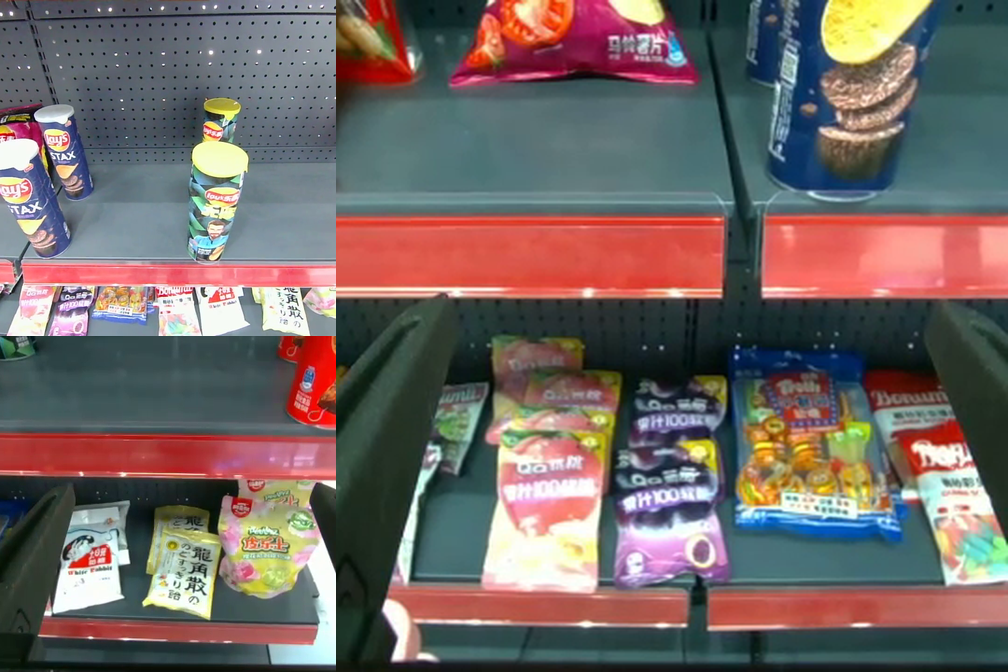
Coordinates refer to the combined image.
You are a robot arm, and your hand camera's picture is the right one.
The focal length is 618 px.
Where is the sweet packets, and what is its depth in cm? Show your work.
Pixel: (669, 486)
Edges: (616, 483), (721, 481)
Apparent size = sqrt((721 - 616)^2 + (483 - 481)^2) = 105 px
Physical size: about 10.7 cm
Distance from the camera = focal length * physical size / apparent size = 618 * 10.7 / 105 = 63.0 cm
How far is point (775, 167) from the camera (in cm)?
31.2
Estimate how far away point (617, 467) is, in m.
0.65
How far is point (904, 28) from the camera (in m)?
0.25
